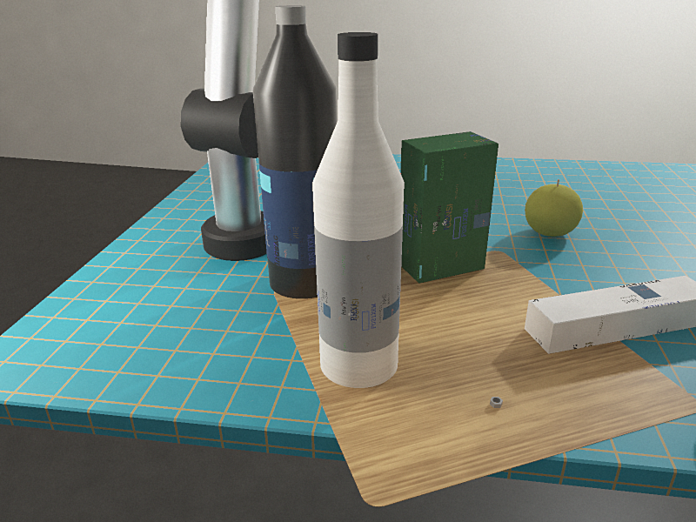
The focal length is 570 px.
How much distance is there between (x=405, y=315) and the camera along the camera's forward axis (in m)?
0.63

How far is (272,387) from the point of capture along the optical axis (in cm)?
52.7

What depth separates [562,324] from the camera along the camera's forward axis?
55.2 cm

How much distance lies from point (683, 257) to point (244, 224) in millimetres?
579

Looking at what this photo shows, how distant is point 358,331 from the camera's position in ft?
1.63

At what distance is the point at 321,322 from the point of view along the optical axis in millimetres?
517

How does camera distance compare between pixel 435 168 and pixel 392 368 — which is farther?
pixel 435 168

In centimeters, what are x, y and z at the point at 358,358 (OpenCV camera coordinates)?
(1.0, 8.7, 50.9)

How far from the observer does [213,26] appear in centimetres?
66.8

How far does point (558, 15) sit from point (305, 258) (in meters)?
2.44

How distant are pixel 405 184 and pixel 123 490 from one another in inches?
42.60

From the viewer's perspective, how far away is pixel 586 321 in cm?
55.9

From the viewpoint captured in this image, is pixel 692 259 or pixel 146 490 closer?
pixel 692 259

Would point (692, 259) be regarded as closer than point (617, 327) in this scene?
No

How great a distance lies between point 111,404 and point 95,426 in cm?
2.5

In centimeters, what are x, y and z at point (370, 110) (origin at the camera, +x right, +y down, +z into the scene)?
(1.7, -11.5, 43.3)

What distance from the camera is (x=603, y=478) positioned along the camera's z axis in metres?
0.45
